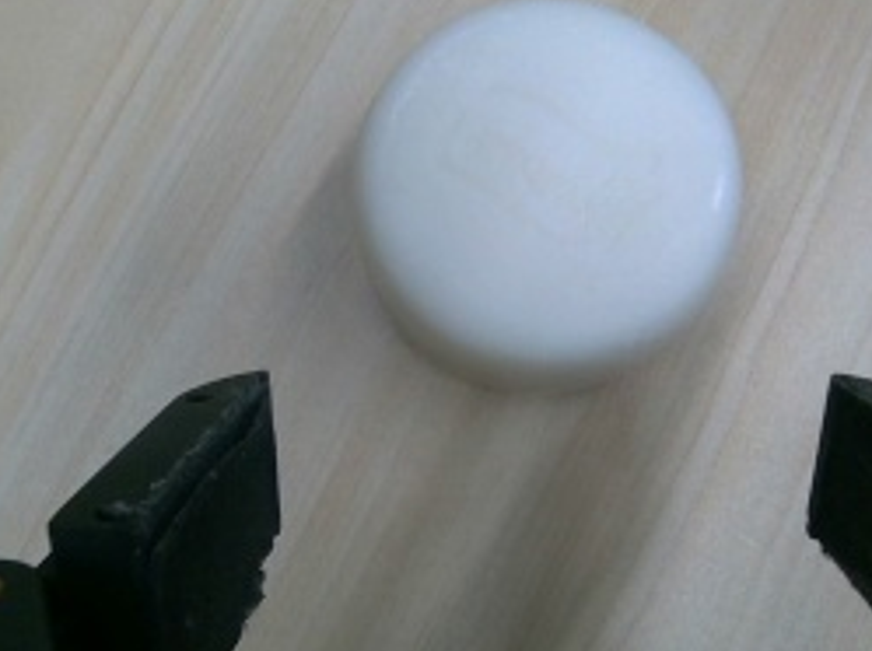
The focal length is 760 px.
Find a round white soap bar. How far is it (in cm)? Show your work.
Position in the image: (548, 187)
Endpoints: (549, 1), (549, 383)
Span in pixels = 383 - 1 = 382 px
Real span ≈ 6.3 cm
Distance from the camera = focal length × real span / span in pixels = 760 × 6.3 / 382 = 12.5 cm
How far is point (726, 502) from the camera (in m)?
0.149
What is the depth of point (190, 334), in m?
0.152
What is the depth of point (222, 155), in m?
0.157
